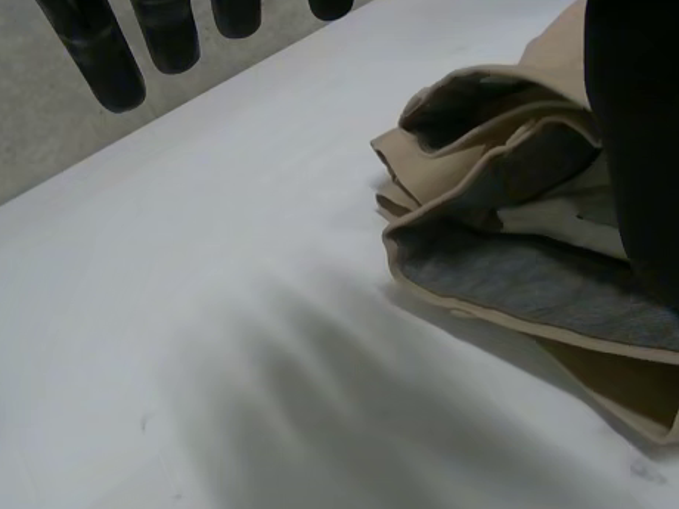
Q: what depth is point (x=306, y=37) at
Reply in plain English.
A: The camera is 77.4 cm from point (x=306, y=37).
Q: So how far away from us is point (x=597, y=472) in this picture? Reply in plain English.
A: The camera is 16.2 cm from point (x=597, y=472).
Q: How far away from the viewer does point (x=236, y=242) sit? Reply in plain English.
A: It's roughly 35.5 cm from the lens.
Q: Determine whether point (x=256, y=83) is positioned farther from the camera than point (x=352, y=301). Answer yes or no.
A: yes
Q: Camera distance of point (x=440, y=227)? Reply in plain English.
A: The depth is 23.4 cm.
